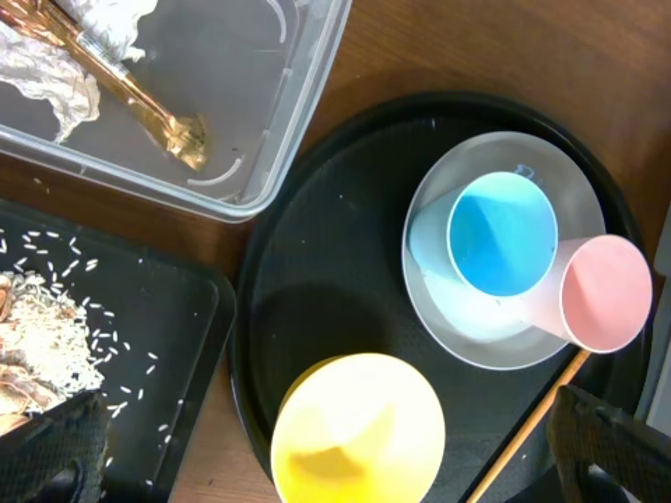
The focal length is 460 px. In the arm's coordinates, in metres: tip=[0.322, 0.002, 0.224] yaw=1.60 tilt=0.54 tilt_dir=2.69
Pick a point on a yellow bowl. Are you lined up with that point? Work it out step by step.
Yellow bowl: pixel (358, 431)
Spot straight below the gripper: (245, 305)
Gap right in the image ≈ 0.085 m
Gap up in the image ≈ -0.097 m
Image right, in the arm's axes = (cos(yaw), sin(yaw)) = (cos(1.60), sin(1.60)) = (-0.029, 1.000)
Image up, in the arm's axes = (-sin(yaw), cos(yaw)) = (-1.000, -0.029)
Move = gap right × image right + gap up × image up = 0.085 × (-0.029, 1.000) + (-0.097) × (-1.000, -0.029) = (0.095, 0.088) m
Target = tip + move = (0.322, 0.002) + (0.095, 0.088) = (0.417, 0.090) m
Distance to move = √(0.095² + 0.088²) = 0.129 m
Lined up (within 0.02 m)? 0.129 ≥ 0.02, so no
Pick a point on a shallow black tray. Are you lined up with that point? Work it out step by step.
Shallow black tray: pixel (325, 305)
Spot straight below the gripper: (245, 305)
Gap right in the image ≈ 0.060 m
Gap up in the image ≈ -0.002 m
Image right, in the arm's axes = (cos(yaw), sin(yaw)) = (cos(1.60), sin(1.60)) = (-0.029, 1.000)
Image up, in the arm's axes = (-sin(yaw), cos(yaw)) = (-1.000, -0.029)
Move = gap right × image right + gap up × image up = 0.060 × (-0.029, 1.000) + (-0.002) × (-1.000, -0.029) = (0.000, 0.060) m
Target = tip + move = (0.322, 0.002) + (0.000, 0.060) = (0.322, 0.062) m
Distance to move = √(0.000² + 0.060²) = 0.060 m
Lined up (within 0.02 m)? 0.060 ≥ 0.02, so no
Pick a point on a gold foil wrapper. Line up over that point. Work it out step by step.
Gold foil wrapper: pixel (51, 21)
Spot straight below the gripper: (245, 305)
Gap right in the image ≈ -0.110 m
Gap up in the image ≈ 0.161 m
Image right, in the arm's axes = (cos(yaw), sin(yaw)) = (cos(1.60), sin(1.60)) = (-0.029, 1.000)
Image up, in the arm's axes = (-sin(yaw), cos(yaw)) = (-1.000, -0.029)
Move = gap right × image right + gap up × image up = -0.110 × (-0.029, 1.000) + 0.161 × (-1.000, -0.029) = (-0.158, -0.115) m
Target = tip + move = (0.322, 0.002) + (-0.158, -0.115) = (0.164, -0.113) m
Distance to move = √((-0.158)² + (-0.115)²) = 0.195 m
Already lined up (within 0.02 m)? 0.195 ≥ 0.02, so no
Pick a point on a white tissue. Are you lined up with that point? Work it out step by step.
White tissue: pixel (27, 63)
Spot straight below the gripper: (245, 305)
Gap right in the image ≈ -0.133 m
Gap up in the image ≈ 0.150 m
Image right, in the arm's axes = (cos(yaw), sin(yaw)) = (cos(1.60), sin(1.60)) = (-0.029, 1.000)
Image up, in the arm's axes = (-sin(yaw), cos(yaw)) = (-1.000, -0.029)
Move = gap right × image right + gap up × image up = -0.133 × (-0.029, 1.000) + 0.150 × (-1.000, -0.029) = (-0.146, -0.137) m
Target = tip + move = (0.322, 0.002) + (-0.146, -0.137) = (0.176, -0.135) m
Distance to move = √((-0.146)² + (-0.137)²) = 0.200 m
Lined up (within 0.02 m)? 0.200 ≥ 0.02, so no
